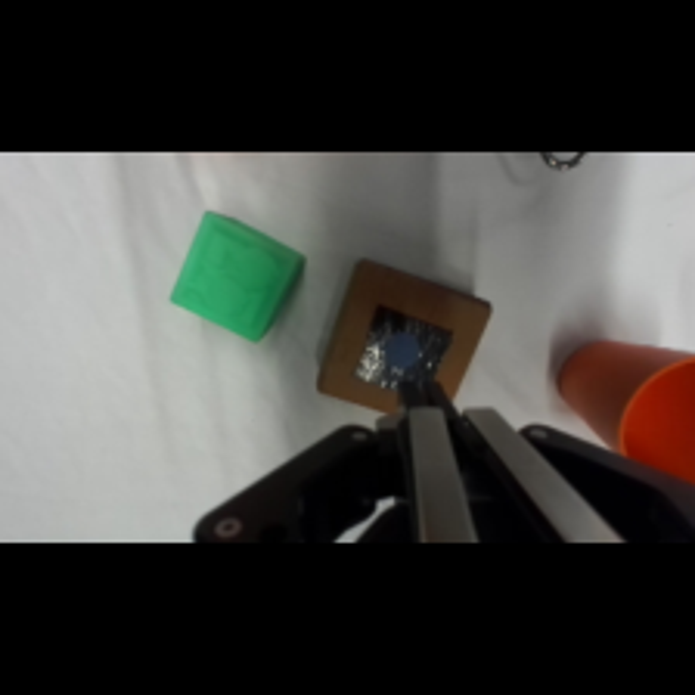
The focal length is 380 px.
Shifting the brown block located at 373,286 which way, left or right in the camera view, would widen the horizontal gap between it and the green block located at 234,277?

right

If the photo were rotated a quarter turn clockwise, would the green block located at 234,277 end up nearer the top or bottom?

top

